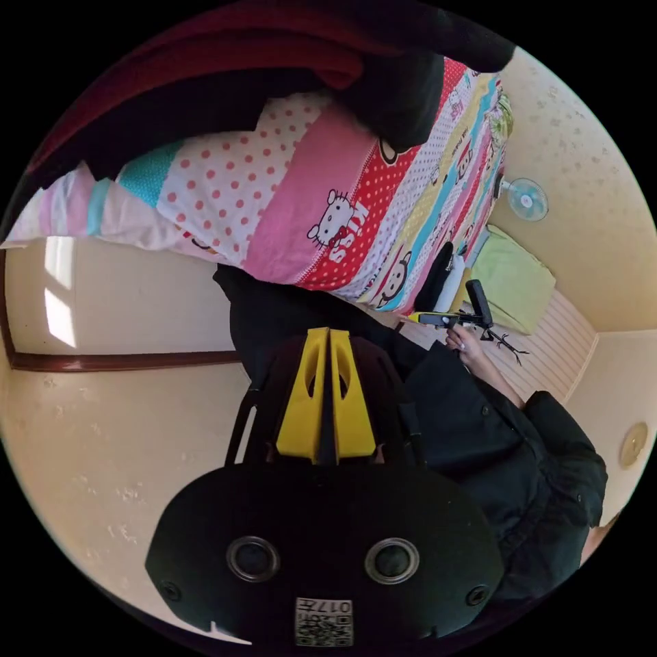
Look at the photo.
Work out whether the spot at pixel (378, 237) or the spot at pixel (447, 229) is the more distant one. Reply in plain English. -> The spot at pixel (447, 229).
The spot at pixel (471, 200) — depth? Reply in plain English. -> I'd say 542 mm.
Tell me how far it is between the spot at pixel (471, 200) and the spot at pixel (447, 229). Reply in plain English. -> Around 241 mm.
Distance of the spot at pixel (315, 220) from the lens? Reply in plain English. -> Approximately 192 mm.
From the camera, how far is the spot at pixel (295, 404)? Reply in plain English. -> Maybe 75 mm.
